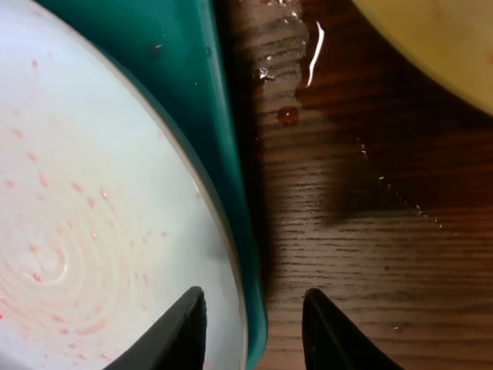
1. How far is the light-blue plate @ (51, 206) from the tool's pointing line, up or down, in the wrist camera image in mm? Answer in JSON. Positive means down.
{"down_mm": -14}
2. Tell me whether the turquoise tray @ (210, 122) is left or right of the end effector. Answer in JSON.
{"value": "left"}
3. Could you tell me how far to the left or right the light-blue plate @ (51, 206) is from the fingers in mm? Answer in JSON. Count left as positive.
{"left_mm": 72}
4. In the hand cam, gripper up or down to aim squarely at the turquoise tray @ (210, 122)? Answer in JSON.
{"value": "up"}
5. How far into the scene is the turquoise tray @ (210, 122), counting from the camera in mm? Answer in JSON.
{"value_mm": 97}
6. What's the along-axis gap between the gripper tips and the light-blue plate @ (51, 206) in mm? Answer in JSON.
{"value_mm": 32}
